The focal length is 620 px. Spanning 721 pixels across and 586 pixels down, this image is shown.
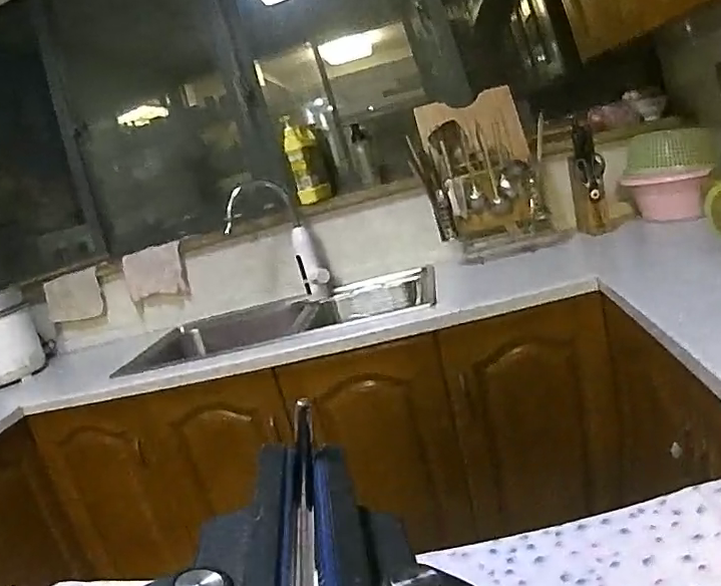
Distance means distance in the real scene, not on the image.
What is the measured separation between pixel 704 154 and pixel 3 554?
1.965 metres

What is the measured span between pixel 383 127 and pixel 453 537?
113.8 cm

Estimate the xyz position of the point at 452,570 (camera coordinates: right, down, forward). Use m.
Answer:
(0.091, 0.259, 0.537)

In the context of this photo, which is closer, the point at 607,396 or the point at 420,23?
the point at 607,396

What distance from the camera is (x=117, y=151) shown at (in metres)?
1.973

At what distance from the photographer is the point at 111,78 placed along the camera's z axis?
75.81 inches

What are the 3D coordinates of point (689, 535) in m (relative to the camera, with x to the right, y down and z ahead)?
(0.301, 0.213, 0.470)

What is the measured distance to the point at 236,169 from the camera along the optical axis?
1.934m

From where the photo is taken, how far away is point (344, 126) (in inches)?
70.28

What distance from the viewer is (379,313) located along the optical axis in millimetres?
1348

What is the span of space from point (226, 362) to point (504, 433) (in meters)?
0.622

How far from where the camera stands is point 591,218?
153.0cm

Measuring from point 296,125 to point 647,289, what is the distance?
122.3 centimetres

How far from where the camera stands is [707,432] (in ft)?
2.325

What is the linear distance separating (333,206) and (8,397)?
1069 millimetres

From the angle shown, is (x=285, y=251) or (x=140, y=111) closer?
(x=285, y=251)

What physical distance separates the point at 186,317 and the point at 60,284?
460 mm

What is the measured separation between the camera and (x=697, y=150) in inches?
53.72

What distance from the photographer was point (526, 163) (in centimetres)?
148.5

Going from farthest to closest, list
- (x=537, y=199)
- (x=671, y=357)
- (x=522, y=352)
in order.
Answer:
(x=537, y=199) → (x=522, y=352) → (x=671, y=357)

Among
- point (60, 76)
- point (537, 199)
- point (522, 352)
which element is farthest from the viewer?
point (60, 76)

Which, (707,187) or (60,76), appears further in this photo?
(60,76)

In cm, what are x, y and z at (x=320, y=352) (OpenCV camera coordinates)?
(-8.3, 12.4, 128.2)
